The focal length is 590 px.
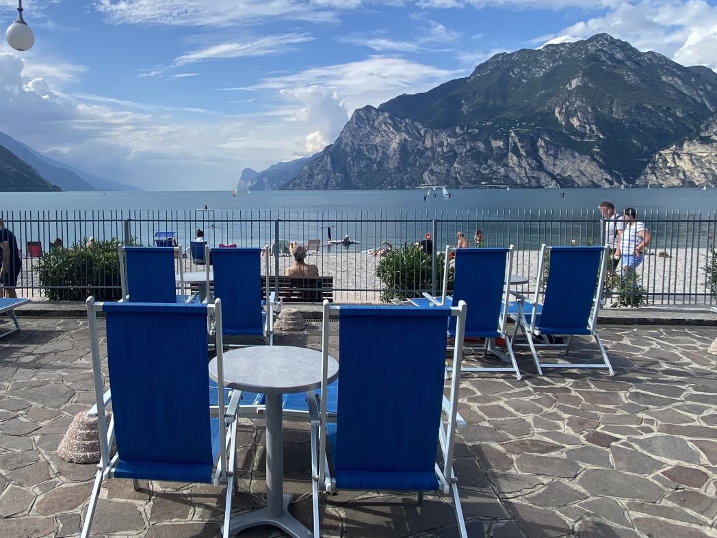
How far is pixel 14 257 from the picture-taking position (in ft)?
31.4

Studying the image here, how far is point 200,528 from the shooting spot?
2.97 metres

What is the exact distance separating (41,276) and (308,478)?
7.46 metres

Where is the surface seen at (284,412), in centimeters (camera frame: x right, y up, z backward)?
(-44, -81, -340)

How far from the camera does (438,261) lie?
9.72 m

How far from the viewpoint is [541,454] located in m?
4.22

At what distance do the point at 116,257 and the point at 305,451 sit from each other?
6596mm

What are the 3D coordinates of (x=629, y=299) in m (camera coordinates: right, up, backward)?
(4.01, -0.43, -10.01)

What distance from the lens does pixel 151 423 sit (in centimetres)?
252

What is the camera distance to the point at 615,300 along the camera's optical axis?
1041 cm

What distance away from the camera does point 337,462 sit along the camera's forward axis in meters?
2.67

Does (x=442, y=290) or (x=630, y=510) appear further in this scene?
(x=442, y=290)

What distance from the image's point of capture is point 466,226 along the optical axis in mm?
26057

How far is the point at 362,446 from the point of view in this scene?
8.76 ft

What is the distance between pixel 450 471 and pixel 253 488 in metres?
1.24

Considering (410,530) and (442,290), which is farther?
(442,290)

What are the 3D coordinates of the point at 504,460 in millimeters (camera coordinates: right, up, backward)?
(878, -1202, -4088)

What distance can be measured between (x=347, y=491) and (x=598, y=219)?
7304 mm

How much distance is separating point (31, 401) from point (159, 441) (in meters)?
2.73

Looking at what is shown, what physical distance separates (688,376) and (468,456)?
10.3ft

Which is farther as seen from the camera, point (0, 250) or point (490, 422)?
point (0, 250)

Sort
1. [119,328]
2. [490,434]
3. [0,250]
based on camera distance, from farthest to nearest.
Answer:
[0,250], [490,434], [119,328]

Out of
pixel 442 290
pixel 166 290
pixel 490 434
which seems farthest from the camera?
pixel 442 290
